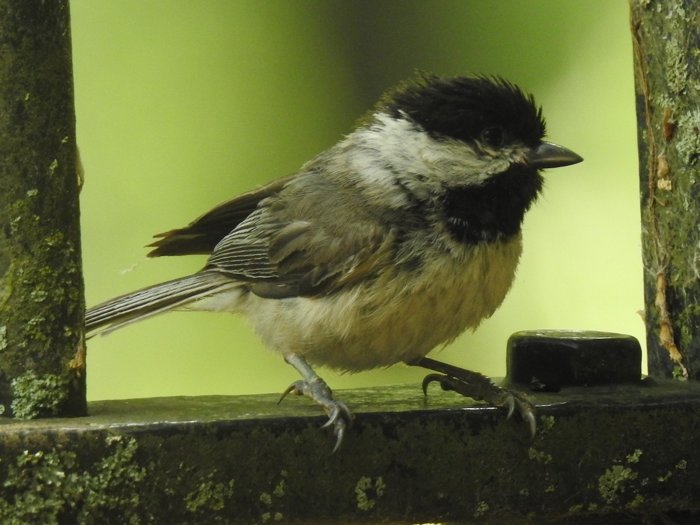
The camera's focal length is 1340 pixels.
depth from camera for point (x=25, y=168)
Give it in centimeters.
Approximately 22.4 centimeters.

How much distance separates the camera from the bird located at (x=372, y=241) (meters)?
Estimated at 0.267 meters.

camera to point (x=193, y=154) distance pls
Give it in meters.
Looks like 0.381 meters.

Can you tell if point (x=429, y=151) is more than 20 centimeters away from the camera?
yes

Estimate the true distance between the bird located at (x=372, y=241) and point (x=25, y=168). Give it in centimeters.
About 7.4 centimeters apart.

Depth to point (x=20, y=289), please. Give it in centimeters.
About 22.6 centimeters.

